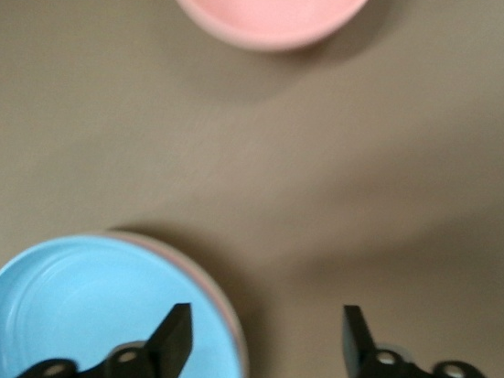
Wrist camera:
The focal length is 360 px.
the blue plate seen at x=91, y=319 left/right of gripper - left
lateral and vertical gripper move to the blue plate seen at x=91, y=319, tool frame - left by 14.7 cm / down by 5.3 cm
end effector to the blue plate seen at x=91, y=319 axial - 10.8 cm
